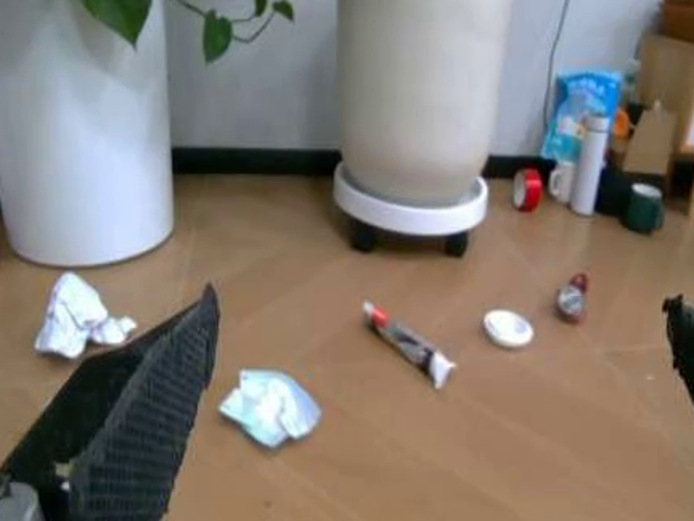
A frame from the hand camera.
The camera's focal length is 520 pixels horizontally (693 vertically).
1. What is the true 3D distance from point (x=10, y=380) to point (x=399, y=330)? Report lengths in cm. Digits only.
64.5
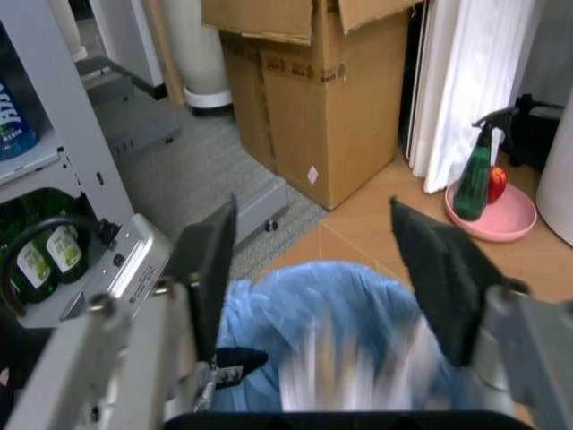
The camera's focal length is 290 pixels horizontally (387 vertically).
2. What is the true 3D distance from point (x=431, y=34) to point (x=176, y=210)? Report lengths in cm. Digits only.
88.0
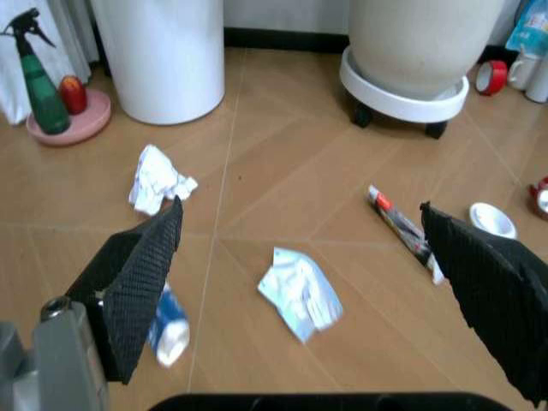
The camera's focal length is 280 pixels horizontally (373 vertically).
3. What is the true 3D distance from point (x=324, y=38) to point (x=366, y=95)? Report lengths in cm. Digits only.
48.6
